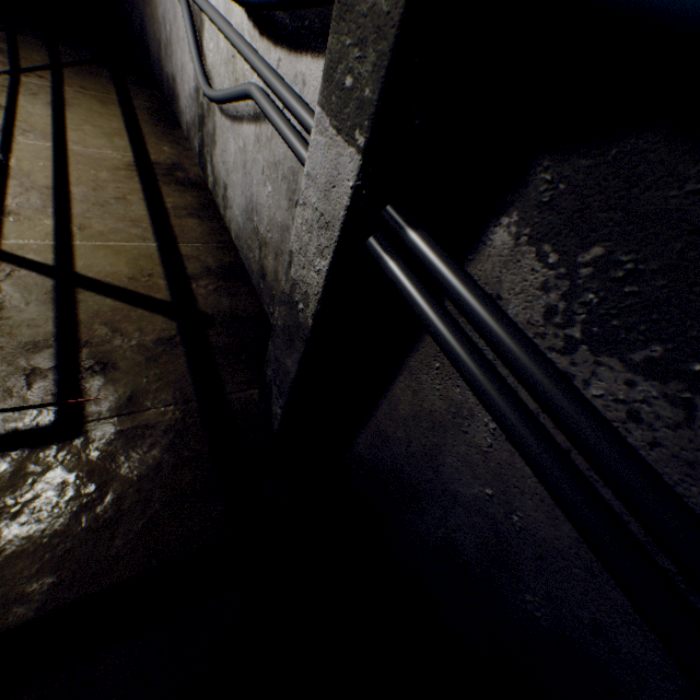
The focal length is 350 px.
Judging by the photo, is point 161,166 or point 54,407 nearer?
point 54,407

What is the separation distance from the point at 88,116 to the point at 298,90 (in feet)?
9.49

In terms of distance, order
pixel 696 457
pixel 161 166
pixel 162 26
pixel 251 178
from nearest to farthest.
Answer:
pixel 696 457
pixel 251 178
pixel 161 166
pixel 162 26

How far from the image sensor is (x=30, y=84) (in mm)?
3152

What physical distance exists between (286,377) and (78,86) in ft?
13.6

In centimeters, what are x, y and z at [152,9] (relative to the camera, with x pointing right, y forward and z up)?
(-209, 370, 360)

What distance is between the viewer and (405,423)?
1152 mm

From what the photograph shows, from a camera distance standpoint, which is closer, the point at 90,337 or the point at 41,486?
the point at 41,486

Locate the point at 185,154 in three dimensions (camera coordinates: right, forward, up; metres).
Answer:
(-1.51, 3.20, 1.79)

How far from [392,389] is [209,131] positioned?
8.67 ft

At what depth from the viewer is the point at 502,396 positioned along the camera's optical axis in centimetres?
67

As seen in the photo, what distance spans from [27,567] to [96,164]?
9.05 ft

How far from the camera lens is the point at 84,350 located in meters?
1.62

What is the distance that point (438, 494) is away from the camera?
1066 millimetres

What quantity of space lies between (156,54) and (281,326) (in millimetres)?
4511

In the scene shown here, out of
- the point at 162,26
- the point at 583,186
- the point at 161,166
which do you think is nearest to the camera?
the point at 583,186

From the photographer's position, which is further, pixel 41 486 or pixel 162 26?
pixel 162 26

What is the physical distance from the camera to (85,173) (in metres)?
2.54

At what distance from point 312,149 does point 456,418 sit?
83cm

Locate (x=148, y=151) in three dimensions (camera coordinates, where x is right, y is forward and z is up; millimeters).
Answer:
(-1745, 3027, 1717)

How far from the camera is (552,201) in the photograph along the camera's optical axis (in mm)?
652

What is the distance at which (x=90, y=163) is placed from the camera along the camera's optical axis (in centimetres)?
263

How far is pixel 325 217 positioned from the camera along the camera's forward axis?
37.4 inches
